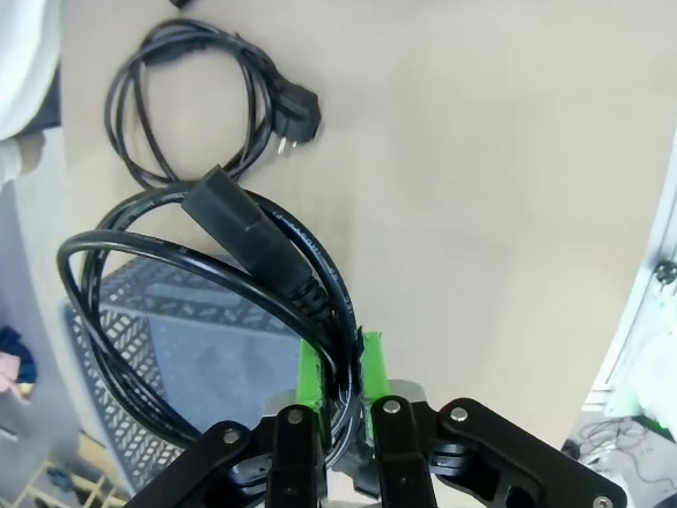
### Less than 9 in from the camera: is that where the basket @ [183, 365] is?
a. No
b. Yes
a. No

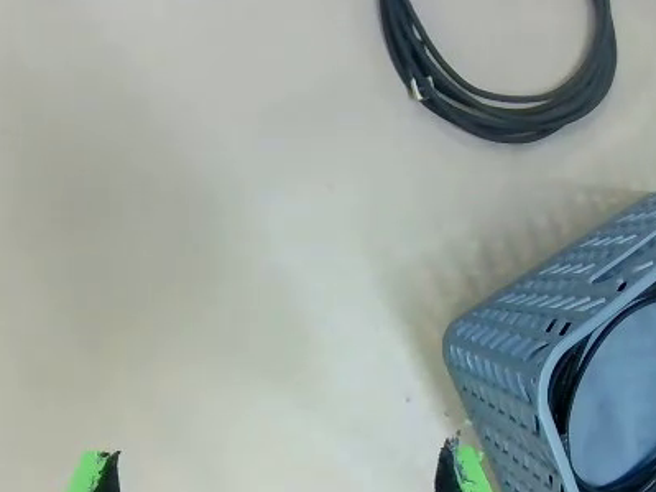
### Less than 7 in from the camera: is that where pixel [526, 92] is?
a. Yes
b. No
b. No

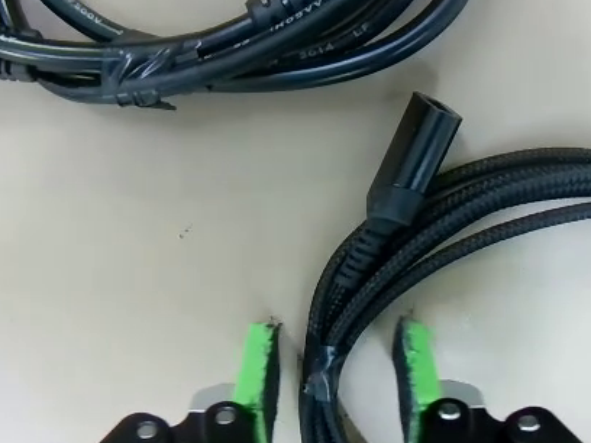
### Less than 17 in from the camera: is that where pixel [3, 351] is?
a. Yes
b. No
a. Yes

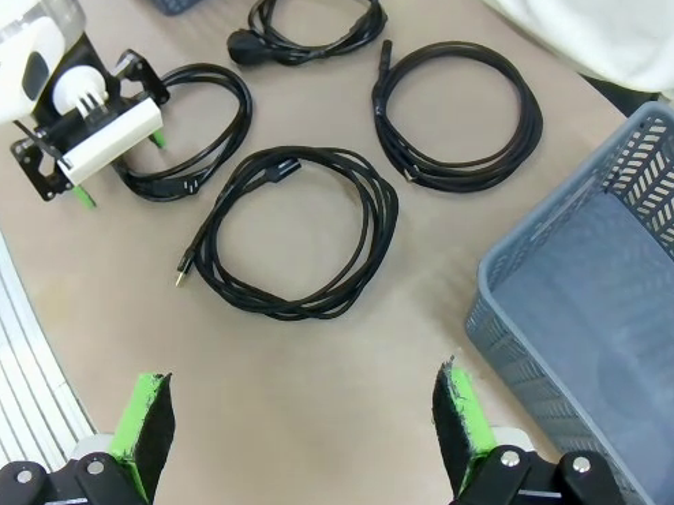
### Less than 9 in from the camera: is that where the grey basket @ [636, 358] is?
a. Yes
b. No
b. No

